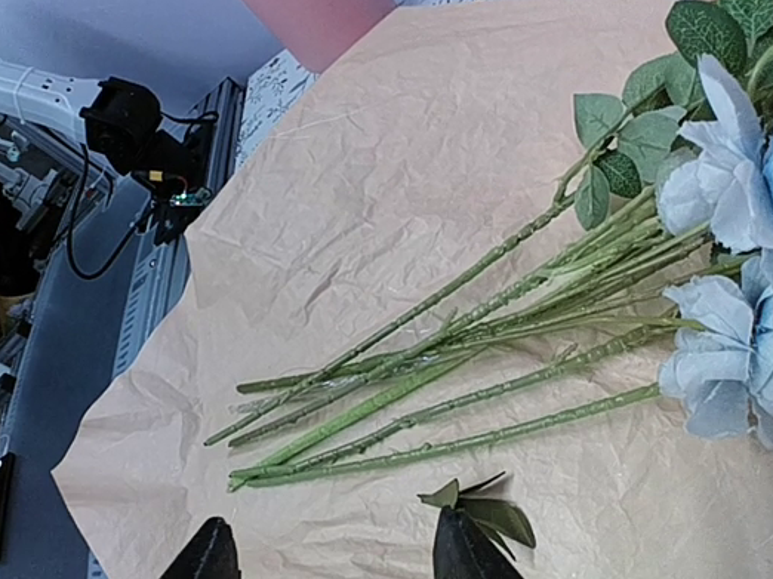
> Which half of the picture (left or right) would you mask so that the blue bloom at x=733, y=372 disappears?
Right
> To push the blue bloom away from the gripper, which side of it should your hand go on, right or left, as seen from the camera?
Left
